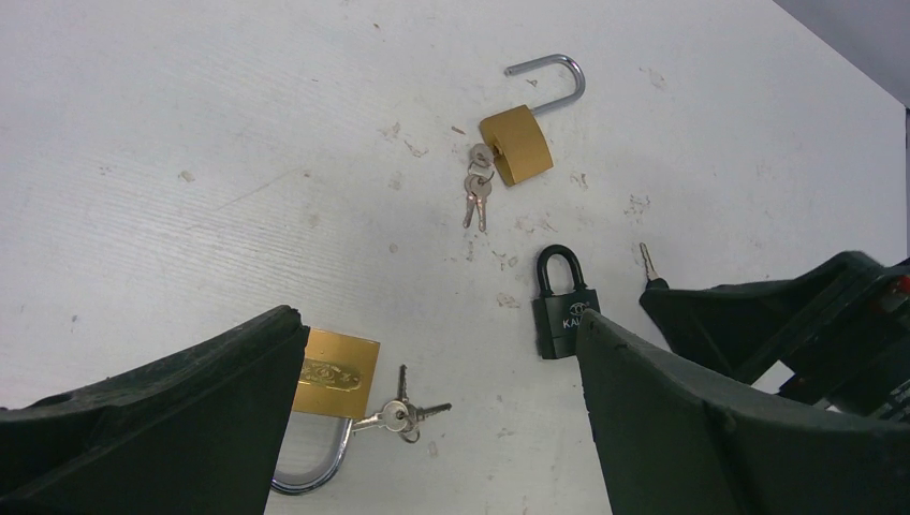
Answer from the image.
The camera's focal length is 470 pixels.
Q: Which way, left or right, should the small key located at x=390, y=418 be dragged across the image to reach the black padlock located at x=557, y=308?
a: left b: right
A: b
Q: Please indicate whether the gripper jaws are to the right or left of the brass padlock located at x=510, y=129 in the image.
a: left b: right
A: a
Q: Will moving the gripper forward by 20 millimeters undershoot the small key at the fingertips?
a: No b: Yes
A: b
